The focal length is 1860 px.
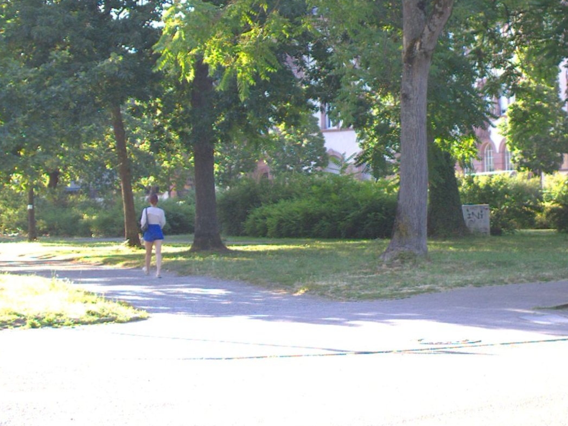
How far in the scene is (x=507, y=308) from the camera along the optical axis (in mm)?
23053

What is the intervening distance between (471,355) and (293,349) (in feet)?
8.67

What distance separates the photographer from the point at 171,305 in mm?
26402

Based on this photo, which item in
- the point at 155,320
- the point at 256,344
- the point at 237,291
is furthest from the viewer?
the point at 237,291

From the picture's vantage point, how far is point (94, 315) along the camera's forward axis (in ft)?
80.0

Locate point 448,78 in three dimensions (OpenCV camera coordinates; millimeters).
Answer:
(3244, -2624, 36565)

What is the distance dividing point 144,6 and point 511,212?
17005mm

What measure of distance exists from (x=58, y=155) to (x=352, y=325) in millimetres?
10732

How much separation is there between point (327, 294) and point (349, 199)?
32.5 metres

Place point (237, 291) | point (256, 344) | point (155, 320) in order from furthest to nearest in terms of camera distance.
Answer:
point (237, 291)
point (155, 320)
point (256, 344)

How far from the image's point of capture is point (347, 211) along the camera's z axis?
59144 mm

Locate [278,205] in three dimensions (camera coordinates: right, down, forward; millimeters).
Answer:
(-211, -262, 64601)

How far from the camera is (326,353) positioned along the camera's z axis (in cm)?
1907

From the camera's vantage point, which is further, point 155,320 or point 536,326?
point 155,320

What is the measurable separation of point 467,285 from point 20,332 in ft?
22.1

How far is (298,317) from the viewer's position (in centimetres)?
2332

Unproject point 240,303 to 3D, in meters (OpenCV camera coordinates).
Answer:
(-0.63, 1.27, 26.39)

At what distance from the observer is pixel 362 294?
26.1 metres

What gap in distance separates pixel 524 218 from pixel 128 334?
3516cm

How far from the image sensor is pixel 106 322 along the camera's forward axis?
2409cm

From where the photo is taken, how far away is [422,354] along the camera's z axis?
18170mm
